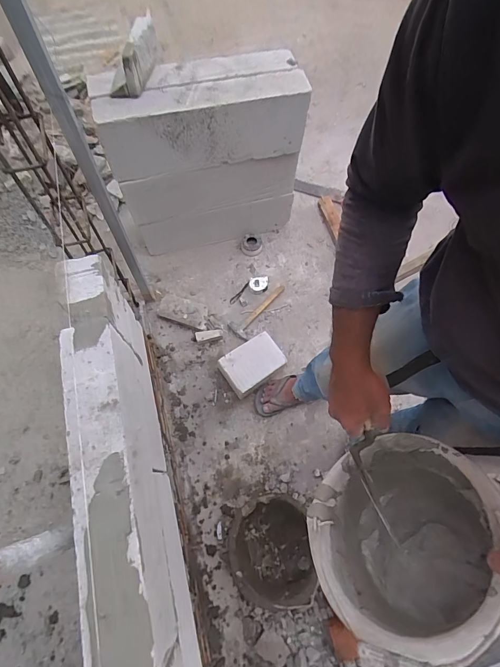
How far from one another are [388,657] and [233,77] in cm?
123.5

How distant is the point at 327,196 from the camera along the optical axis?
1572 millimetres

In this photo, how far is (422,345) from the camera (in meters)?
0.57

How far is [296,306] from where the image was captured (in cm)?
140.0

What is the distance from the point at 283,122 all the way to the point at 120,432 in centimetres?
94.7

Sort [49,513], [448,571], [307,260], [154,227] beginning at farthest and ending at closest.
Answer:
[307,260] > [154,227] > [49,513] > [448,571]

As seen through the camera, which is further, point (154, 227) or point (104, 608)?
point (154, 227)

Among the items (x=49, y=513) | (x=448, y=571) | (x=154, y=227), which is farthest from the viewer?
(x=154, y=227)

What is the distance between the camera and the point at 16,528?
3.560 feet

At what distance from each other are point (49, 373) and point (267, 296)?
84.8 centimetres

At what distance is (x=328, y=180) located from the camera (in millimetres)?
1641

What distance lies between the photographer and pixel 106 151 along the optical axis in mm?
1053

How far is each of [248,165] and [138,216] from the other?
0.43 meters

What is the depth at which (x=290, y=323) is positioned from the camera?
1379 millimetres

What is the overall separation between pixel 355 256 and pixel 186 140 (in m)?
0.82

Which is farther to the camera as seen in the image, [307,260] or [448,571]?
[307,260]

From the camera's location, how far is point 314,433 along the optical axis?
1227 mm

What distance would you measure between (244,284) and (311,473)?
2.449 feet

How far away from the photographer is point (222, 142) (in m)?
1.06

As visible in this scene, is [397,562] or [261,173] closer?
[397,562]

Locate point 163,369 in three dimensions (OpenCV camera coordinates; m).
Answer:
(-0.313, 0.128, 1.289)

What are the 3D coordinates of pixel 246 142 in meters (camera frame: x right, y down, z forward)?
(-0.012, -0.577, 1.078)

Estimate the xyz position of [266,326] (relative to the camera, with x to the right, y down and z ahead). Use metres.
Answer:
(0.064, -0.026, 1.367)
